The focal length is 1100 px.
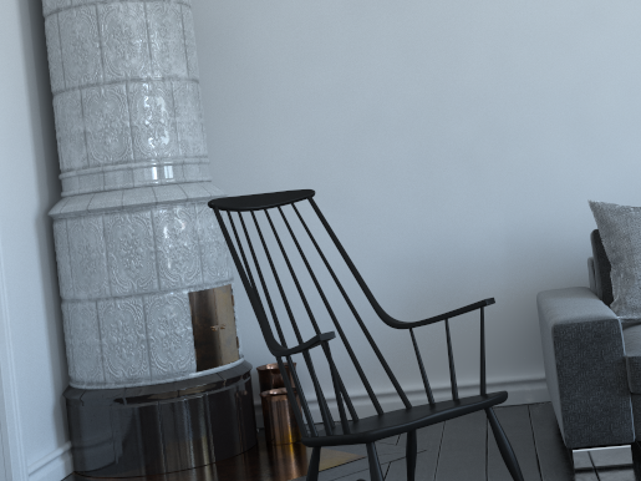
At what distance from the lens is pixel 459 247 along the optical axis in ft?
15.5

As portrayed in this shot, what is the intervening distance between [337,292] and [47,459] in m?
1.38

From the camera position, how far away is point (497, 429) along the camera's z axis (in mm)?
2955

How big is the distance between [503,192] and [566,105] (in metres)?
0.46

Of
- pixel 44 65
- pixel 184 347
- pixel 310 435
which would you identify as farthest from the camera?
pixel 44 65

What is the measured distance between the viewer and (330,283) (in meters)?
4.81

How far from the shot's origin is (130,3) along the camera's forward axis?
4.26 metres

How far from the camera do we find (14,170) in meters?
4.22

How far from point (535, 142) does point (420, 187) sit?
53cm

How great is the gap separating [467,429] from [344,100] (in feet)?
4.87

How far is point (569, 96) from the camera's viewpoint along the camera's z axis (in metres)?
4.61

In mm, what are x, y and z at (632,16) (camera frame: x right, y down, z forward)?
(1324, -946, 4550)

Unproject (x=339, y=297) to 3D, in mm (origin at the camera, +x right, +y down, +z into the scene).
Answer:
(83, 244, 4802)

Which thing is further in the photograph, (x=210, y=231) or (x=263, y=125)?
(x=263, y=125)

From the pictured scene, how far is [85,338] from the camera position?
432cm

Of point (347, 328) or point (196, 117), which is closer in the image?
point (196, 117)

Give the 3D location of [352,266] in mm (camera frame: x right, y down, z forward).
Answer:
(100, 76, 3355)

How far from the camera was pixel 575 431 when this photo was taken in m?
3.54

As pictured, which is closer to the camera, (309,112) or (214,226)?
(214,226)

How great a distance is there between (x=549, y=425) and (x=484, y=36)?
1644mm

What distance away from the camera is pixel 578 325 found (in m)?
3.52

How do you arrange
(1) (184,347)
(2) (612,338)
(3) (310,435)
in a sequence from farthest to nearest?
(1) (184,347), (2) (612,338), (3) (310,435)

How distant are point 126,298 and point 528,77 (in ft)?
6.26
